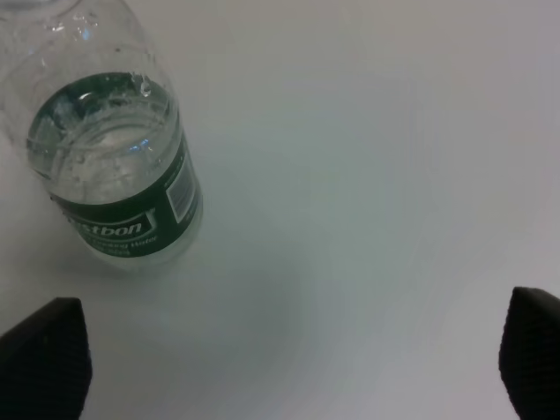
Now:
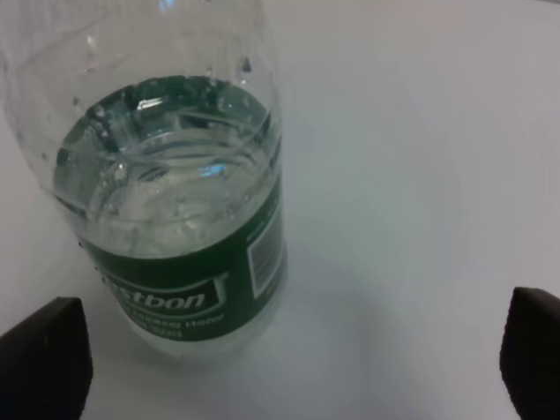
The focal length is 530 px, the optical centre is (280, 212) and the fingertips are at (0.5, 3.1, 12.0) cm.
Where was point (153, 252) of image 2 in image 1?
[103, 200]
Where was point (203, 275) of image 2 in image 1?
[138, 211]
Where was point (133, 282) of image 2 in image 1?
[90, 220]
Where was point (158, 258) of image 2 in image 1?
[106, 203]
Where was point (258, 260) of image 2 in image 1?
[176, 197]
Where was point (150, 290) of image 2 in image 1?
[102, 224]
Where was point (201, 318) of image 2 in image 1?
[141, 240]
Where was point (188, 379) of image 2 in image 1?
[137, 284]
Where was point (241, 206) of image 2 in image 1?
[156, 166]
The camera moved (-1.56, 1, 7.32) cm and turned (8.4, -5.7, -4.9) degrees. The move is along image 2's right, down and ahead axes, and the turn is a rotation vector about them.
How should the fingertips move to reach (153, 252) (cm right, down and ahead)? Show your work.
Match in image 1: (103, 200)
Lens distortion: small, but the shift is too small to rely on once the turn is undone
Depth: about 12.2 cm
Right of the camera = (x - centre x) * depth / focal length = (153 - 280) * 12.2 / 530 = -2.9 cm
Down from the camera = (y - centre y) * depth / focal length = (252 - 212) * 12.2 / 530 = 0.9 cm
From the fingertips = (right, down, depth) - fingertips = (-2.9, 0.9, 12.2) - (0.5, 3.1, 12.0) = (-3.4, -2.2, 0.2) cm
Between the fingers? no
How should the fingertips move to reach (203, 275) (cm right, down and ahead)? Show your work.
Match in image 1: (138, 211)
Lens distortion: small, but the shift is too small to rely on once the turn is undone
Depth: about 13.3 cm
Right of the camera = (x - centre x) * depth / focal length = (203 - 280) * 13.3 / 530 = -1.9 cm
Down from the camera = (y - centre y) * depth / focal length = (275 - 212) * 13.3 / 530 = 1.6 cm
From the fingertips = (right, down, depth) - fingertips = (-1.9, 1.6, 13.3) - (0.5, 3.1, 12.0) = (-2.4, -1.5, 1.3) cm
Between the fingers? no
